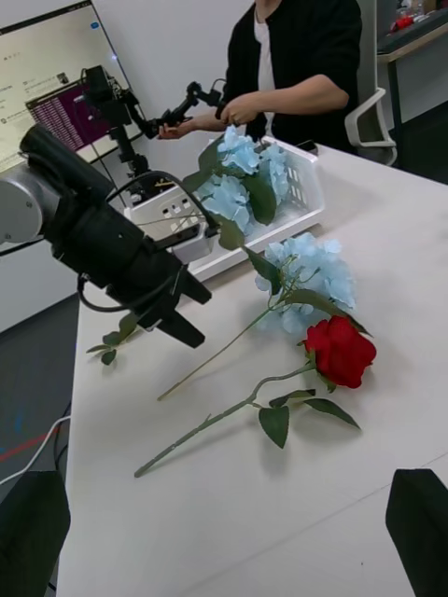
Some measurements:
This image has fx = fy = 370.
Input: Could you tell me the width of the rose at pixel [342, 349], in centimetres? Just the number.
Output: 7.3
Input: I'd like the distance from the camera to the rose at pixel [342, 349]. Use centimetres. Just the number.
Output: 37.3
